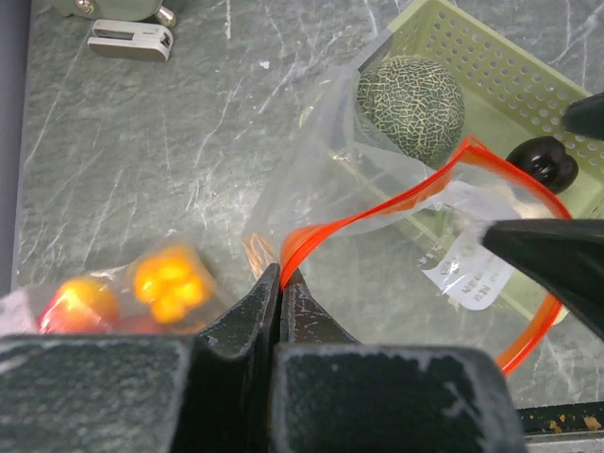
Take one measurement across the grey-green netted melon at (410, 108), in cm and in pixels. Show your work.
Physical size ≈ 7.9 cm
Edge pixels: (386, 135), (446, 70)
Apparent size = √((446 − 386)² + (135 − 70)²) = 88 px
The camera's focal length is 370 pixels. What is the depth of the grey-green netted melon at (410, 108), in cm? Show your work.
Distance = focal length × physical size / apparent size = 370 × 7.9 / 88 = 33.2 cm
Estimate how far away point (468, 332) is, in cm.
38.7
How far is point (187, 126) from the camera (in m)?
0.463
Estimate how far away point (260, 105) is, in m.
0.462
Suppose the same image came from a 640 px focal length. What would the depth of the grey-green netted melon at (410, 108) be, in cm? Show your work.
Distance = focal length × physical size / apparent size = 640 × 7.9 / 88 = 57.5 cm
